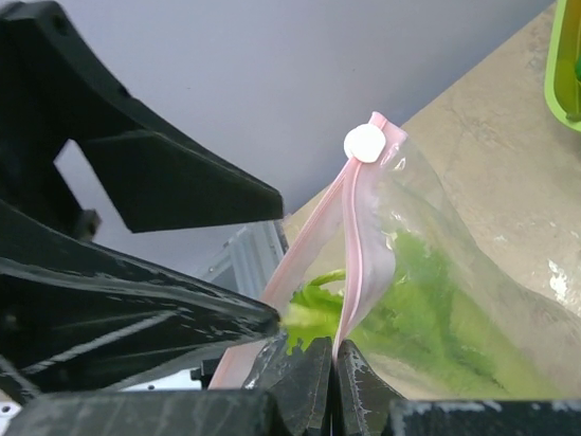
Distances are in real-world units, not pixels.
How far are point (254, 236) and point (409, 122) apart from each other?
0.922 ft

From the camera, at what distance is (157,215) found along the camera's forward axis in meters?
0.22

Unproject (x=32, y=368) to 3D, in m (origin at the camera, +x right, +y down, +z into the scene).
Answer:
(-0.079, 0.047, 0.149)

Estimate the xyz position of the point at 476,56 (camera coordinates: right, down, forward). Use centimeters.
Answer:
(24.4, -21.2, 58.2)

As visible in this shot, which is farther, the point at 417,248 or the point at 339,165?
the point at 339,165

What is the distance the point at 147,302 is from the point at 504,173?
434 millimetres

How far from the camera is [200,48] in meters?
0.50

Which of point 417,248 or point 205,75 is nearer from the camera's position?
point 417,248

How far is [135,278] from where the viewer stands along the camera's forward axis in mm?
142

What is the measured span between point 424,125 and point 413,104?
52 mm

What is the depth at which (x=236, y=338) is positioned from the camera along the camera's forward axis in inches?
6.46

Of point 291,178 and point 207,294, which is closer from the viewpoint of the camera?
point 207,294

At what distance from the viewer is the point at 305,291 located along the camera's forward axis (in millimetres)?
194

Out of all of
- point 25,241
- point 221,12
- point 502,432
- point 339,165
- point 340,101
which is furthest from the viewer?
point 339,165

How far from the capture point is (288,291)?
0.644 feet

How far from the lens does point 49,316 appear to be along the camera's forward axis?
0.506ft

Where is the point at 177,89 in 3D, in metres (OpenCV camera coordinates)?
(-0.124, -0.143, 0.531)

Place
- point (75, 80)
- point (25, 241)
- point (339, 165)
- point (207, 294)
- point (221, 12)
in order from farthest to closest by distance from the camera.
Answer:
point (339, 165), point (221, 12), point (75, 80), point (207, 294), point (25, 241)

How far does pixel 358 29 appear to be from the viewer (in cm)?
52.4

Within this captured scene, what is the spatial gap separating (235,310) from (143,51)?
41.3 centimetres

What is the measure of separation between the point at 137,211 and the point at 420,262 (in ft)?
0.42

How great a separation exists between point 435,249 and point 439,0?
0.44 m

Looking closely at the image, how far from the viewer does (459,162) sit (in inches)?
20.50
